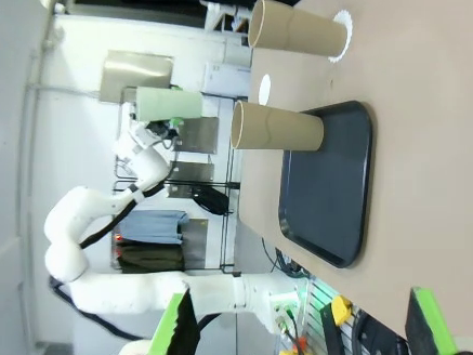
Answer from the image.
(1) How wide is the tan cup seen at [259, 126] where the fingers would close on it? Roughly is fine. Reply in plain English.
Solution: About 3 inches.
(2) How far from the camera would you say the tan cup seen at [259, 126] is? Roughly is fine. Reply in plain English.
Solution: Looks like 26 inches.
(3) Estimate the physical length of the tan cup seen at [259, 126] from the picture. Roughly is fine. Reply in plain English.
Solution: Approximately 7 inches.
